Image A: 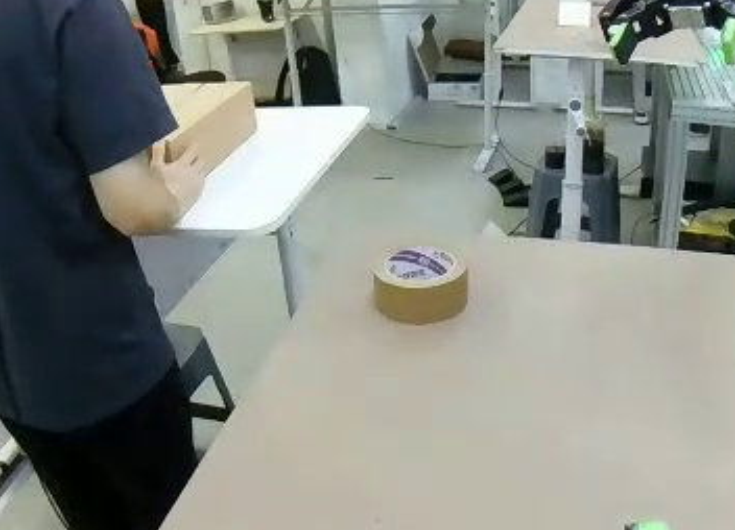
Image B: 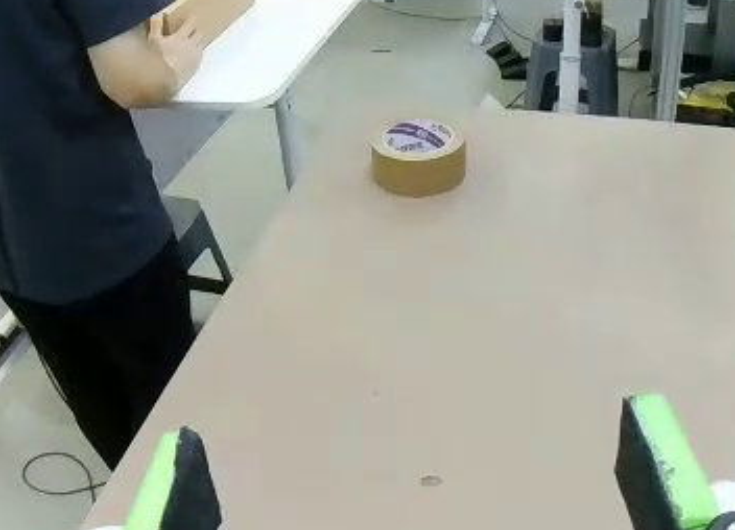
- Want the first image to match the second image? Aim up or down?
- down
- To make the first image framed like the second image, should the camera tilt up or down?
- down
